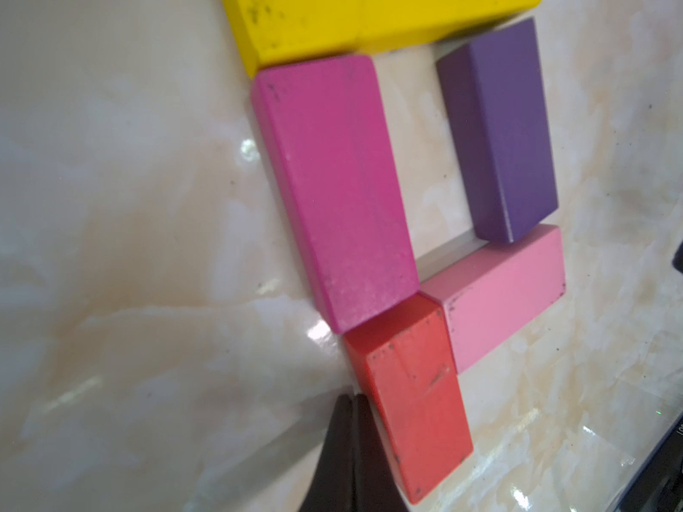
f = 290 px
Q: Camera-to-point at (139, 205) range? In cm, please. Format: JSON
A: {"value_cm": 6.6}
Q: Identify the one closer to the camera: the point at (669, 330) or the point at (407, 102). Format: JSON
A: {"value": "point at (407, 102)"}
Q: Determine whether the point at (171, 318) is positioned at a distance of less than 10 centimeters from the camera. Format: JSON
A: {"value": true}
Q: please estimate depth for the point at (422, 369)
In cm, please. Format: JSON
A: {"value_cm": 8.7}
